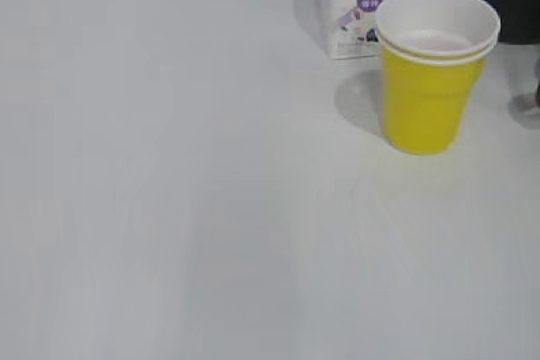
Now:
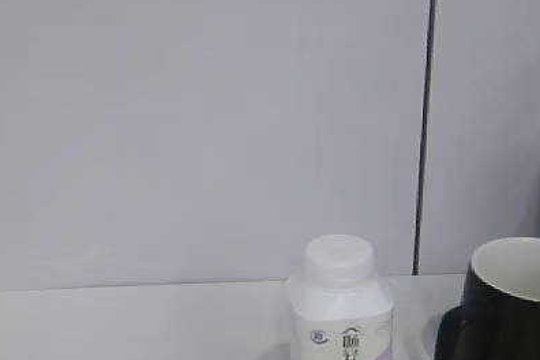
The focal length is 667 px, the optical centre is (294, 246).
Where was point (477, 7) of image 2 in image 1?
out of view
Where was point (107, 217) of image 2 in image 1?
out of view
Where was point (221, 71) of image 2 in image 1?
out of view
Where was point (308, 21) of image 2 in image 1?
out of view
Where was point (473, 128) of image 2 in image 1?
out of view
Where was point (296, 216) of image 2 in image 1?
out of view
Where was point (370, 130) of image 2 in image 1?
out of view
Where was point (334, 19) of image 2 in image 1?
out of view
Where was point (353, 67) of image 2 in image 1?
out of view
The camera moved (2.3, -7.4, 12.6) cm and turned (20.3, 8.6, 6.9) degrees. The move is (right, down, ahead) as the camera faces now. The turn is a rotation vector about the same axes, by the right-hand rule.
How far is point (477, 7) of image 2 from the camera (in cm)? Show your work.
Match in image 1: out of view, so can't triangulate
Estimated depth ≈ 53.4 cm
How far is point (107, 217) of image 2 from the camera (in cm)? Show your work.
Match in image 1: out of view, so can't triangulate
Estimated depth ≈ 59.6 cm
